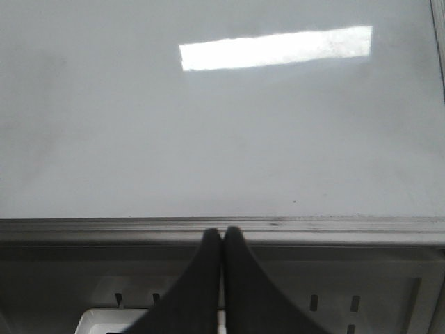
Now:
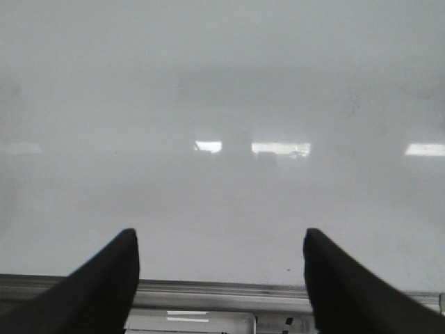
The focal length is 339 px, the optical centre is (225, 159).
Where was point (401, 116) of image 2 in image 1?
[379, 60]
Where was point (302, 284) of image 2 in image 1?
[309, 215]
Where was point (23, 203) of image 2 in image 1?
[58, 152]
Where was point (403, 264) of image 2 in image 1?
[405, 190]
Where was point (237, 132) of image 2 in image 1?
[241, 82]
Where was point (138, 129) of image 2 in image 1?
[158, 84]
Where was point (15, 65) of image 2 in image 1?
[66, 43]
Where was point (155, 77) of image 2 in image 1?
[174, 45]
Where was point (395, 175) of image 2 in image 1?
[382, 109]
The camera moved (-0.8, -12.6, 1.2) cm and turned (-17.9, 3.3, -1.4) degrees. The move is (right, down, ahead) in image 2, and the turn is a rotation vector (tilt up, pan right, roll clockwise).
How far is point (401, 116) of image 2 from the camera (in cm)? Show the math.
In image 1: (379, 60)
Lens distortion: small
With the camera's turn undone = (379, 60) rotated by (17.9, -3.3, 1.4) degrees = (382, -62)
Parallax in y = -62 - 116 = -178 px
Pixels from centre = -62 - 159 = -221 px
Depth = (focal length · move down - pixels from centre · move ahead) / parallax = (339 · (-12.6) - (-221) · 1.2) / (-178) = (-4271.4 - (-265.2)) / (-178) = -4006.2 / (-178) = 22.5 cm
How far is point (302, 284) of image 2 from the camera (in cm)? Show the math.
In image 1: (309, 215)
Lens distortion: small
With the camera's turn undone = (309, 215) rotated by (17.9, -3.3, 1.4) degrees = (288, 110)
Parallax in y = 110 - 284 = -174 px
Pixels from centre = 110 - 159 = -49 px
Depth = (focal length · move down - pixels from centre · move ahead) / parallax = (339 · (-12.6) - (-49) · 1.2) / (-174) = (-4271.4 - (-58.8)) / (-174) = -4212.6 / (-174) = 24.2 cm
